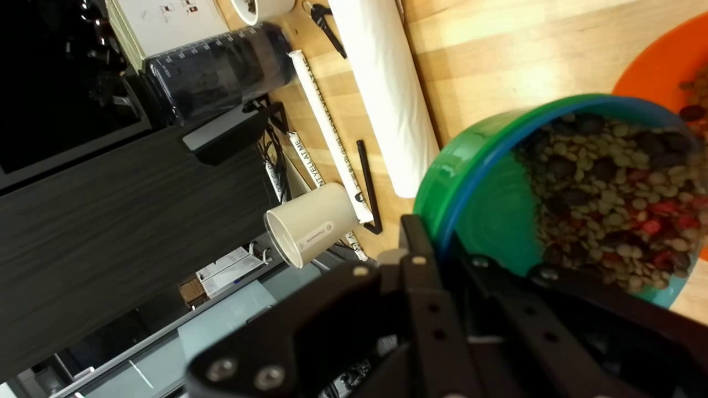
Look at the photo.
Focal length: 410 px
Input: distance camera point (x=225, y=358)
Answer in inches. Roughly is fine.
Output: ~3 inches
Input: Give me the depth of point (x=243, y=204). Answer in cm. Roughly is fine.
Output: ~99 centimeters
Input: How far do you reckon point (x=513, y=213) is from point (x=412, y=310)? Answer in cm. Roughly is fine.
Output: ~12 centimeters
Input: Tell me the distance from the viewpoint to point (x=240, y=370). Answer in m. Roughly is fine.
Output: ~0.08 meters
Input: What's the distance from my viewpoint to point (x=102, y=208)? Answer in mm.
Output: ~874 millimeters
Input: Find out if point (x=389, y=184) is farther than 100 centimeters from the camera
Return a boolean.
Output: false
